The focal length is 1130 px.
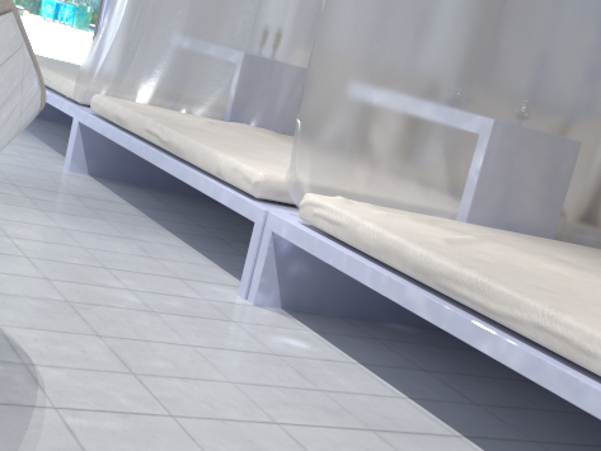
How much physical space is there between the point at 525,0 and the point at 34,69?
6.38ft

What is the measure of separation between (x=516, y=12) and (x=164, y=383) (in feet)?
6.45

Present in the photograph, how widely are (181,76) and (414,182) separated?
2.19m

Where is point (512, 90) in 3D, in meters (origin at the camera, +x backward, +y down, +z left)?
(-3.91, -0.46, -0.73)

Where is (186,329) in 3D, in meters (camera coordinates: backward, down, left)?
(-3.08, 0.29, 0.31)

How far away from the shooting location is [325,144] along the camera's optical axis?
11.9 feet

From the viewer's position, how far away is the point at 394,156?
3763 millimetres

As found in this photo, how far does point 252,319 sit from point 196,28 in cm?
264

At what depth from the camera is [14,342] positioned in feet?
8.51

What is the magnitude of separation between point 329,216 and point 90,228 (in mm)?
1254

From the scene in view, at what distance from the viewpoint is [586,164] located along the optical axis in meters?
4.18

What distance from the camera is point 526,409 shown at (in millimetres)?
3124

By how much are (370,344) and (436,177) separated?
72 centimetres

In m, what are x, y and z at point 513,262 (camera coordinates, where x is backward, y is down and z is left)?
(-3.03, 0.10, -0.58)

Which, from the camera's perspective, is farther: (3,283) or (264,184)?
(264,184)

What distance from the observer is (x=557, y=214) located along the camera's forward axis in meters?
4.14

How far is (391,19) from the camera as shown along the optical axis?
365cm

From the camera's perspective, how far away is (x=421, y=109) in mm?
3741

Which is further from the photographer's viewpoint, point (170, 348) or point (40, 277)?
point (40, 277)

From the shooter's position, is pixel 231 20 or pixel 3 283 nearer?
pixel 3 283

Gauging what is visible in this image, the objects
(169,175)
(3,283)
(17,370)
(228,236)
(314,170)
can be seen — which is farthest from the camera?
(169,175)

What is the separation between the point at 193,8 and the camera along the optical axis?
18.5ft

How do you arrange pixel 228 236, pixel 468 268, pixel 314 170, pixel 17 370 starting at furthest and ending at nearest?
1. pixel 228 236
2. pixel 314 170
3. pixel 468 268
4. pixel 17 370
